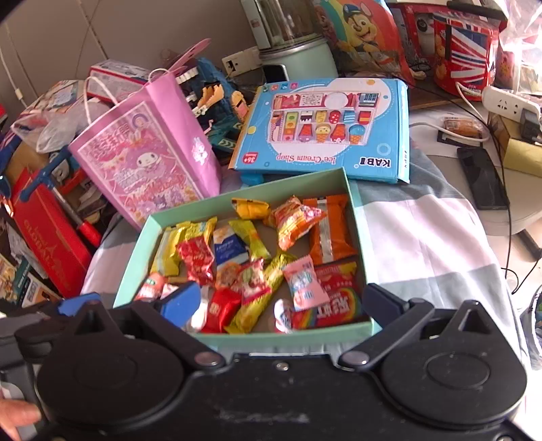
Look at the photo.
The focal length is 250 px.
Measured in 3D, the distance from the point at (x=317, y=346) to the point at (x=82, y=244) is 81.5 centimeters.
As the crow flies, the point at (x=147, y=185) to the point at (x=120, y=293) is 21.4 centimeters.
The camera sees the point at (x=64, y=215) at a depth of 60.4 centimeters.
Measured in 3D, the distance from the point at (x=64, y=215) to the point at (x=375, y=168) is 89.9 centimeters.
